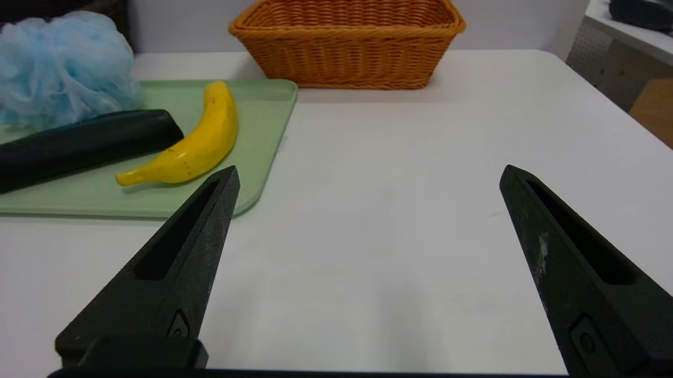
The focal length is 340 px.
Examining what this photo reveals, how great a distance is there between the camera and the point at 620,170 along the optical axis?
1.025ft

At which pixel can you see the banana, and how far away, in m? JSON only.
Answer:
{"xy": [194, 145], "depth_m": 0.311}

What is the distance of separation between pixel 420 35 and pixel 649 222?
0.918ft

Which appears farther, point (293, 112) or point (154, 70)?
point (154, 70)

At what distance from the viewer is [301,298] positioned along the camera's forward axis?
0.22 metres

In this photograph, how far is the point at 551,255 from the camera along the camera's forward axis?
0.284 ft

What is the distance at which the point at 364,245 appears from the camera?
0.26 m

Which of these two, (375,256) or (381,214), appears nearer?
(375,256)

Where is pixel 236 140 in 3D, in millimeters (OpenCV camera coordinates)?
(-111, -55, 370)

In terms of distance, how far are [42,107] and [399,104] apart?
0.39 m

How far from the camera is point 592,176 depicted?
1.011 feet

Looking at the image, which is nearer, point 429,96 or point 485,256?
point 485,256

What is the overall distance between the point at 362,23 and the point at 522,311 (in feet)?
1.64

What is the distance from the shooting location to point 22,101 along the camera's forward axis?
33.9 centimetres

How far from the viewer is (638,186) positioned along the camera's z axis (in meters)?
0.29

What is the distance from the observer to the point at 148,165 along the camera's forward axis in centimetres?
29.8

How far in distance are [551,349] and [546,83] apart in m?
0.40

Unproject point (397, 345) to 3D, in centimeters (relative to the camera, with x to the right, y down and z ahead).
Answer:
(3.4, 9.0, 19.7)
